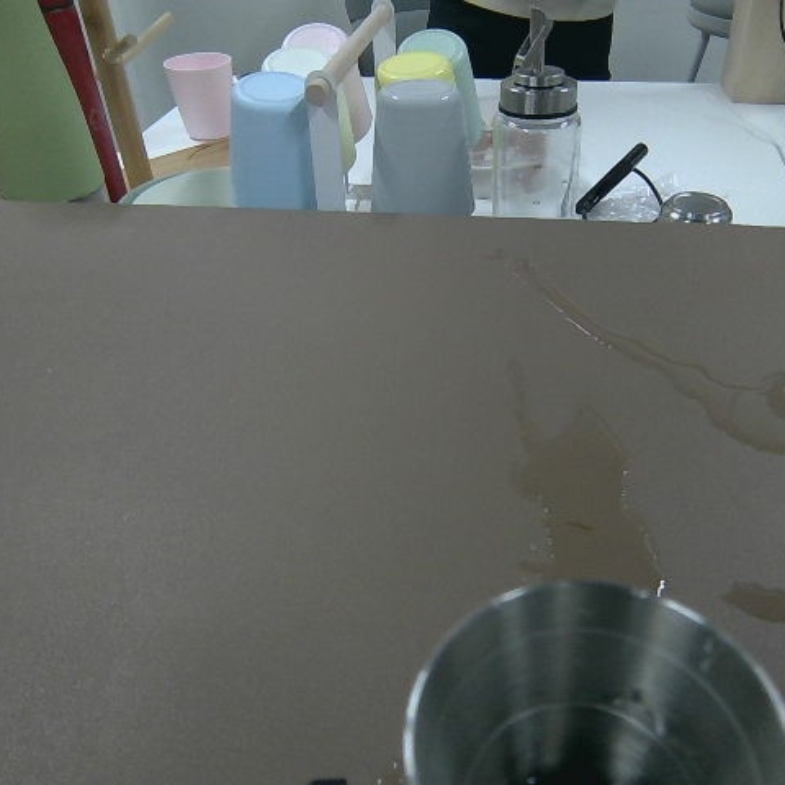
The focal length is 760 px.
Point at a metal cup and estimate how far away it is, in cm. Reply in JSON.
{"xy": [573, 682], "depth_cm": 11.8}
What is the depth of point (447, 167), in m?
0.505
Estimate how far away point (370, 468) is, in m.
0.297
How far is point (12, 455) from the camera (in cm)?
30.4
